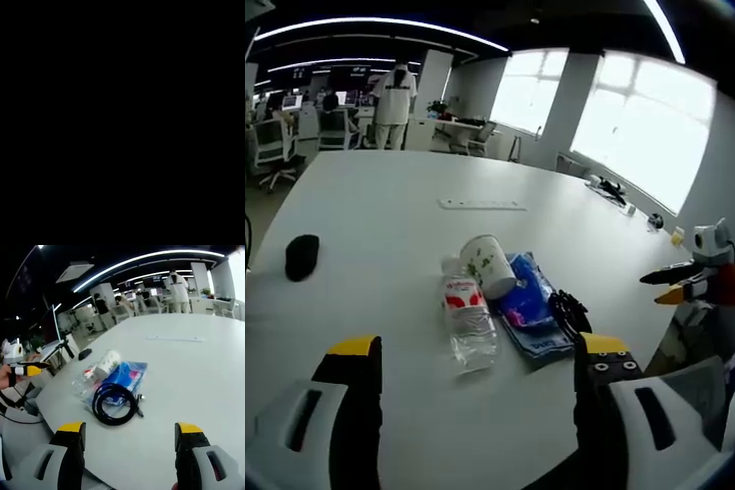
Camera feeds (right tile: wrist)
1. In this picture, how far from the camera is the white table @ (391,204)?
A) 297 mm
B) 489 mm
B) 489 mm
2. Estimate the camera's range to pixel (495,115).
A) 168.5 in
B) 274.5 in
A) 168.5 in
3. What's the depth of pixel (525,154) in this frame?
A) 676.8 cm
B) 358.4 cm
B) 358.4 cm
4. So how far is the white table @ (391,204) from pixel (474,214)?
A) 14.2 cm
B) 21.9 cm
B) 21.9 cm
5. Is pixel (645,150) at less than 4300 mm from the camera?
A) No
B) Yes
B) Yes
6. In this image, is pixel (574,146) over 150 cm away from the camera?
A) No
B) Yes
B) Yes
